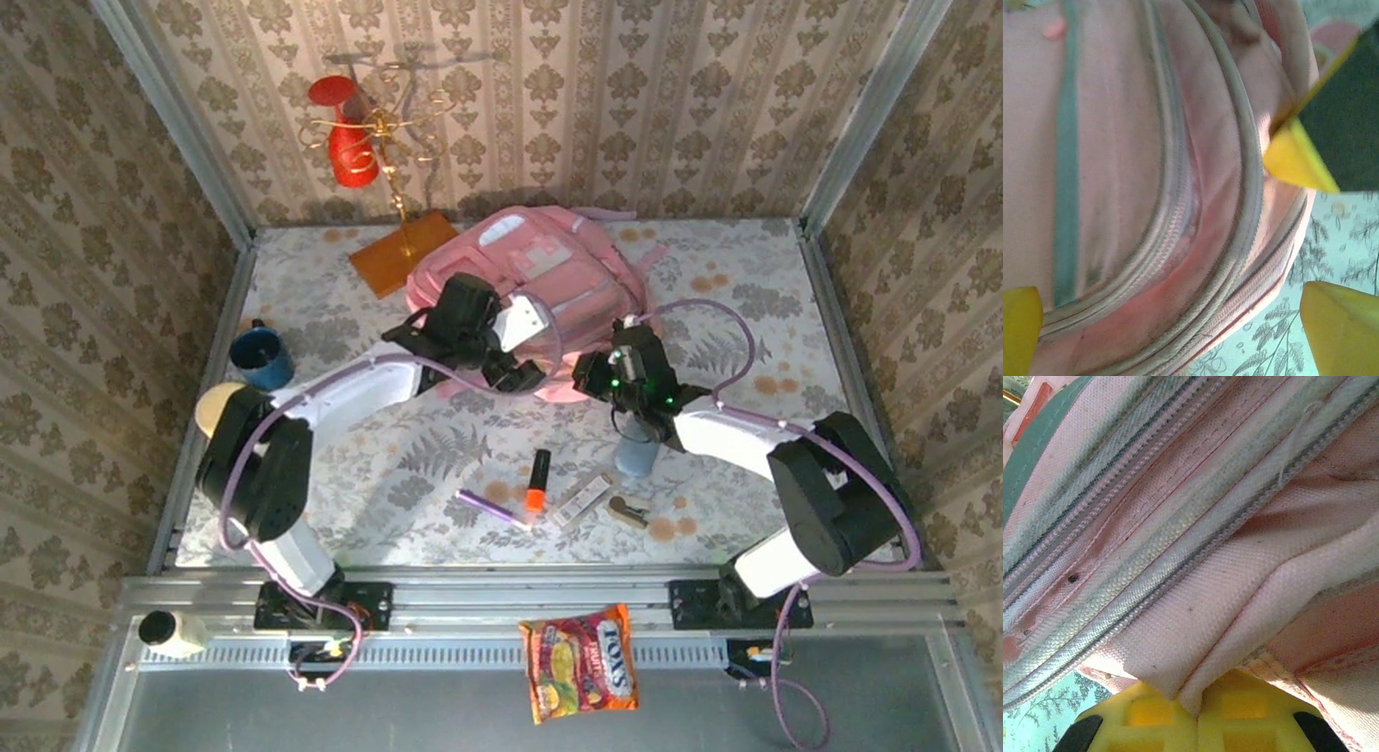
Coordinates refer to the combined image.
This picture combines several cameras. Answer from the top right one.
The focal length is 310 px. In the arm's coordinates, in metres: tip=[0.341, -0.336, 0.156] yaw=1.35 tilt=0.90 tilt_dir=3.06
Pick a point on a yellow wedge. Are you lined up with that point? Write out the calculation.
Yellow wedge: pixel (1299, 157)
Where the gripper would land if lowered vertically: (1181, 305)
Error right in the picture ≈ 0.051 m
Error up in the picture ≈ 0.053 m
Picture right, in the arm's axes = (cos(yaw), sin(yaw)) = (cos(1.35), sin(1.35)) = (0.219, 0.976)
Picture up, in the arm's axes = (-sin(yaw), cos(yaw)) = (-0.976, 0.219)
Move = error right × picture right + error up × picture up = 0.051 × (0.219, 0.976) + 0.053 × (-0.976, 0.219) = (-0.041, 0.061) m
Goal = tip + move = (0.341, -0.336) + (-0.041, 0.061) = (0.300, -0.275) m
Length of the move = √((-0.041)² + 0.061²) = 0.073 m
Lined up (within 0.02 m)? 0.073 ≥ 0.02, so no
